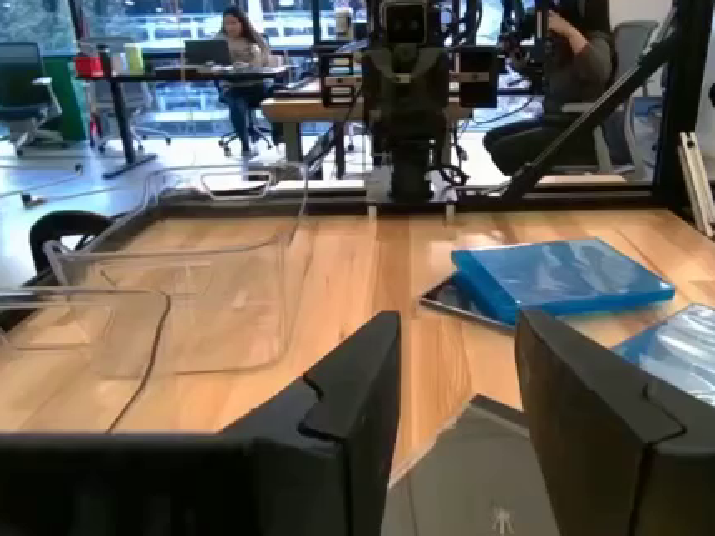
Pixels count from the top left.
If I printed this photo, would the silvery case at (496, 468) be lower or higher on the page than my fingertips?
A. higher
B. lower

B

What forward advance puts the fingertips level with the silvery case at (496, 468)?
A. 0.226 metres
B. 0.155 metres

B

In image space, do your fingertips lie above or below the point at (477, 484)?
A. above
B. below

A

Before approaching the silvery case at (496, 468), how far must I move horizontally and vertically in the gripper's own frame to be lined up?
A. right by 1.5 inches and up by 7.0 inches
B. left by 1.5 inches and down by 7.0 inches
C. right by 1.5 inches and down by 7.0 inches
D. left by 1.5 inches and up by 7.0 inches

C

